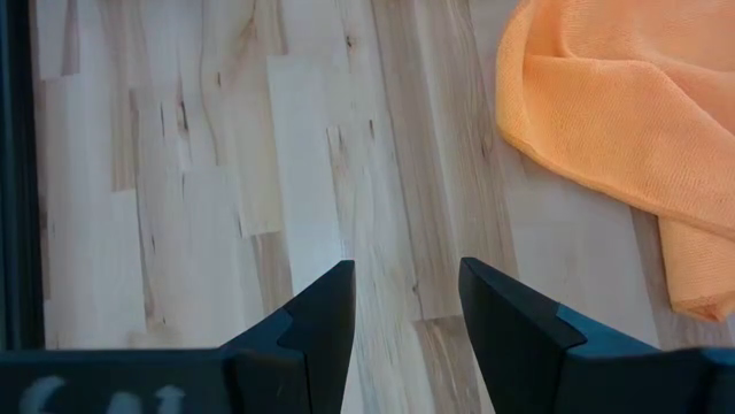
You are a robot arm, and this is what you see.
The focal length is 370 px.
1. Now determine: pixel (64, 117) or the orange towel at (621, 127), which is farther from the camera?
Pixel (64, 117) is deeper.
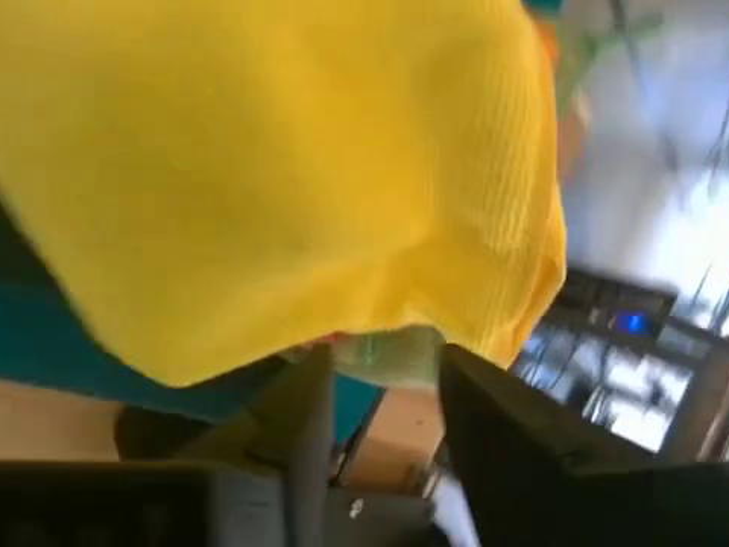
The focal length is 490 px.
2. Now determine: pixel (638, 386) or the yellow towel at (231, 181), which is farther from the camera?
Pixel (638, 386) is deeper.
